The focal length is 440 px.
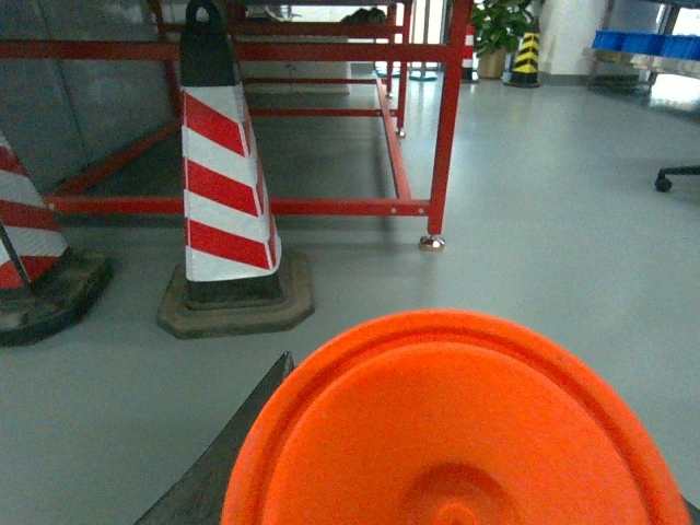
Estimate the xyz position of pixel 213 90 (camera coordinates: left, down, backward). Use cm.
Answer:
(27.9, -35.6, -85.4)

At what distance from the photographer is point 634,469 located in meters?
0.064

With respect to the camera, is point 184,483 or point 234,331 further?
point 234,331

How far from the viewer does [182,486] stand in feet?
0.255

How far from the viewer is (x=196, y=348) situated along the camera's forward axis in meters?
0.955

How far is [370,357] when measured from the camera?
0.237ft

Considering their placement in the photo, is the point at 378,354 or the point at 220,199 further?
the point at 220,199

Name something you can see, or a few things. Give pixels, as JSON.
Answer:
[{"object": "orange disc", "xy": [448, 428]}]

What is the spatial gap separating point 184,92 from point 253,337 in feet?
1.725

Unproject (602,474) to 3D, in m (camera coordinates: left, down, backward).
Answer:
(-0.037, 0.031, -0.066)

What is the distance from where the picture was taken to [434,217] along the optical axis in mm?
1311

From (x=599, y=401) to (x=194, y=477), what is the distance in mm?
69

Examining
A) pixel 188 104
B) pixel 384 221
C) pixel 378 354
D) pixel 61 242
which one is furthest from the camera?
pixel 384 221

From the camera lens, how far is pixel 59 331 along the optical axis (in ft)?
3.278

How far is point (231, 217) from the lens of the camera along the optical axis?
37.61 inches

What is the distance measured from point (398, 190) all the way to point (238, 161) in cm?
61.9

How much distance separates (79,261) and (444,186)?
100.3 cm

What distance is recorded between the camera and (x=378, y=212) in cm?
129.7
